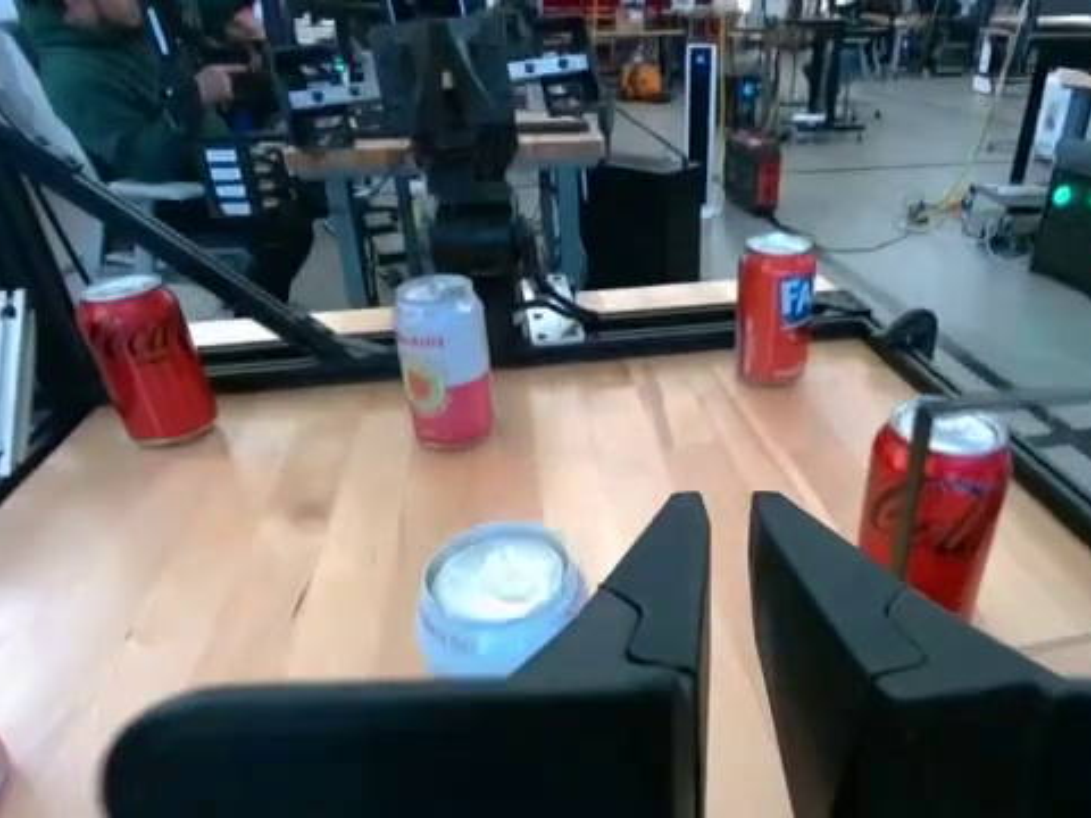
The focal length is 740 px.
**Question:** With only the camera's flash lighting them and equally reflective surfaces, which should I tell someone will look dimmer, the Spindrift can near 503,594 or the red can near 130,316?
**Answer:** The red can.

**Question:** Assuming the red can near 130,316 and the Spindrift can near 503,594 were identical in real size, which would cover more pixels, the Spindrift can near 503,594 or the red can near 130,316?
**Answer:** The Spindrift can.

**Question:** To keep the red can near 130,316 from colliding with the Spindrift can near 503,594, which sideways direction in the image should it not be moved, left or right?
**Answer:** Right.

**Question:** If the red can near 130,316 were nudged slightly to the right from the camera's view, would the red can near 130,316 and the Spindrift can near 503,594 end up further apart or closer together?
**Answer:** Closer together.

